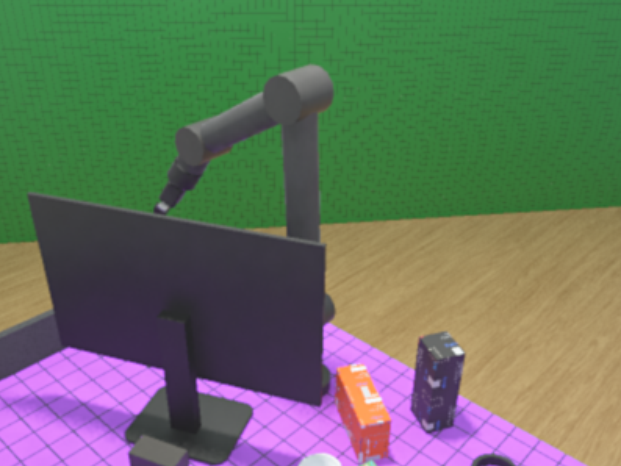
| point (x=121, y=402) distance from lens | 1.37 meters. |
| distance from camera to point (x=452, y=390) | 1.26 meters. |
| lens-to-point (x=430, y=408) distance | 1.26 meters. |
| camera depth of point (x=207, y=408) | 1.34 meters. |
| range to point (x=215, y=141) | 1.32 meters. |
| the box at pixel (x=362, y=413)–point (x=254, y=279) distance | 0.34 meters. |
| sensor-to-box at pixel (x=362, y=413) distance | 1.21 meters. |
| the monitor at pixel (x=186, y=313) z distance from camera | 1.17 meters. |
